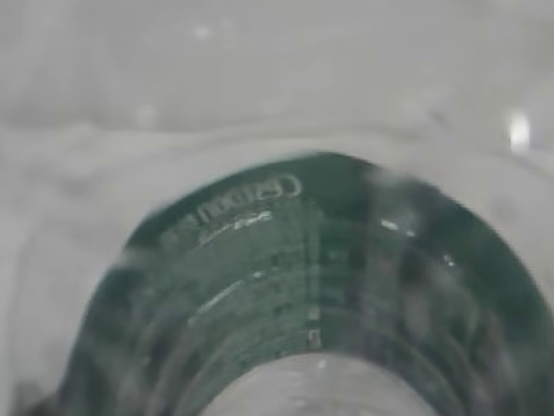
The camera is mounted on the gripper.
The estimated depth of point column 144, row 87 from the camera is 45.0 cm.
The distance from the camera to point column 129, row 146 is 42.1 cm.
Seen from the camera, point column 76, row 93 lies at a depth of 45.9 cm.
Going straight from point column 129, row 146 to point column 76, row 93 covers 7.0 cm.
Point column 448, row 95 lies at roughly 43.4 cm from the camera.
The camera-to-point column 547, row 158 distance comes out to 41.9 cm.
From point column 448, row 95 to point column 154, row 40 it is 19.6 cm.
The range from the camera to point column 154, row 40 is 43.4 cm.
